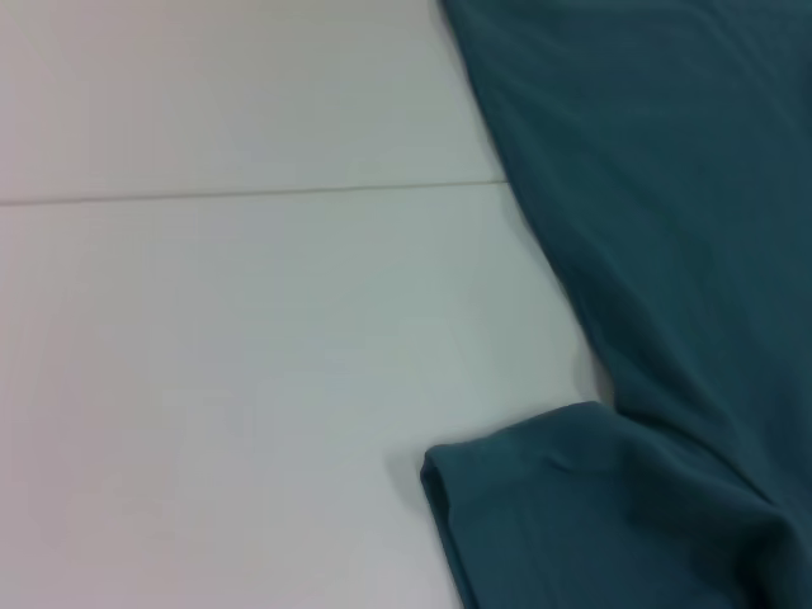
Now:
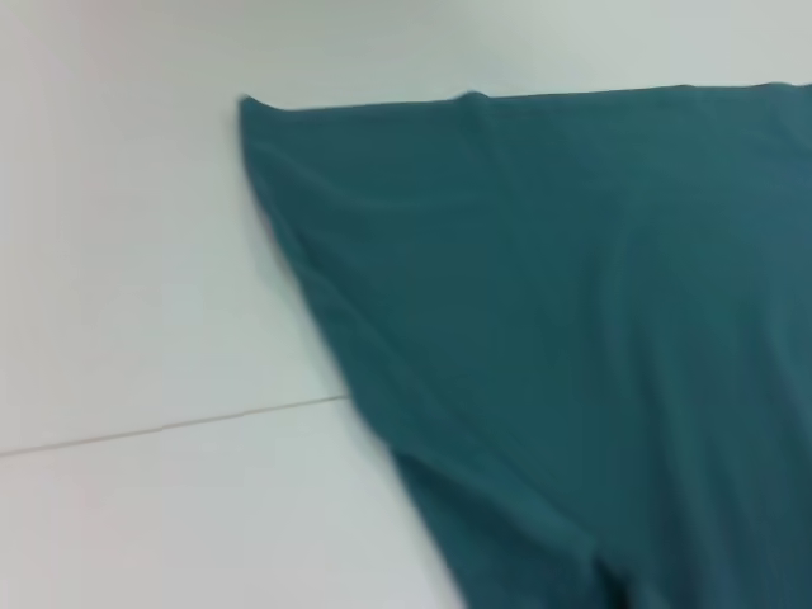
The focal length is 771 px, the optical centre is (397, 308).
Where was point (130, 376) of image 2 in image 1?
[349, 140]
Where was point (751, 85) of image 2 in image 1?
out of view
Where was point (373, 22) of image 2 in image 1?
out of view
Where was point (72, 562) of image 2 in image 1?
[333, 307]
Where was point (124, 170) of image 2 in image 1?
out of view
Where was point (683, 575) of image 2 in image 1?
out of view
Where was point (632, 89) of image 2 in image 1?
out of view
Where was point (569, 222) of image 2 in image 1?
[787, 40]
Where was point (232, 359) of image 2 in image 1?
[455, 135]
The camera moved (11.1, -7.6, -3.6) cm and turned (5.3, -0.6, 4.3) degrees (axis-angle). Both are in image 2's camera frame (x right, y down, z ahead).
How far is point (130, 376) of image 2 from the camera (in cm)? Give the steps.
In image 1: (349, 140)
Lens distortion: small
Corrected for the turn = (349, 140) rotated by (-5.3, 0.6, -4.3) degrees = (348, 217)
Shift in x = 348 - 130 = 218 px
Pixels from centre = 348 - 397 = -49 px
Depth = (focal length * move right - pixels from centre * move ahead) / shift = (771 * 11.1 - (-49) * (-3.6)) / 218 = (8558.1 - 176.4) / 218 = 8381.7 / 218 = 38.4 cm
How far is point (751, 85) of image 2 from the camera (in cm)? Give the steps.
In image 1: out of view, so can't triangulate
Depth: about 67.5 cm
